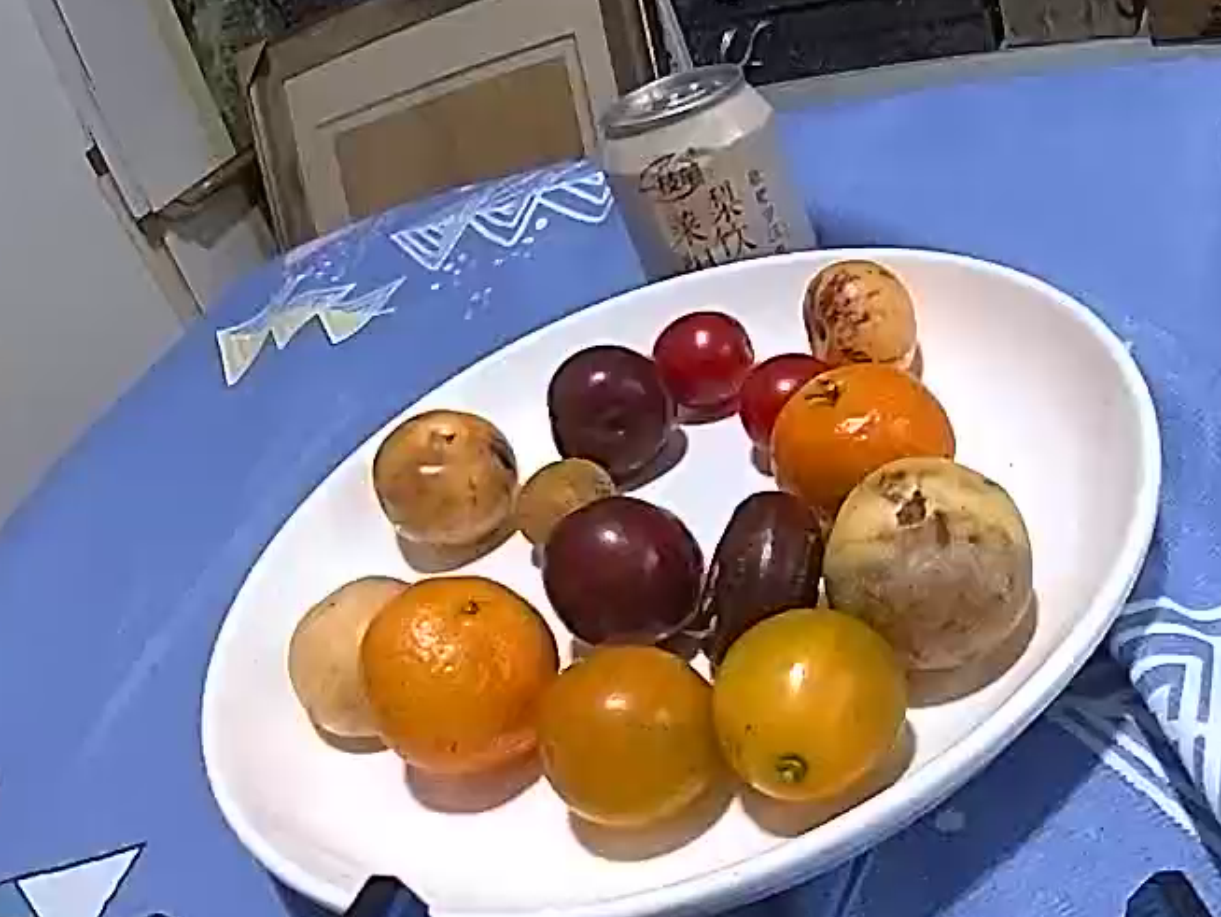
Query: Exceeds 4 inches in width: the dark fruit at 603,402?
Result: No
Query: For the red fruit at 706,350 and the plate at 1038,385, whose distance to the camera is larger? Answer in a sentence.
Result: Of the red fruit at 706,350 and the plate at 1038,385, the one with the larger depth is the red fruit.
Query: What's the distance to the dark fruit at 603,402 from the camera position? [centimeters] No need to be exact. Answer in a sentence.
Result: The dark fruit at 603,402 appears at a camera distance of 33 centimeters.
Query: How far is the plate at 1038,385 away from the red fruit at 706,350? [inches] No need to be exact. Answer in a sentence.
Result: A straight line from the plate at 1038,385 to the red fruit at 706,350 would be 4 inches long.
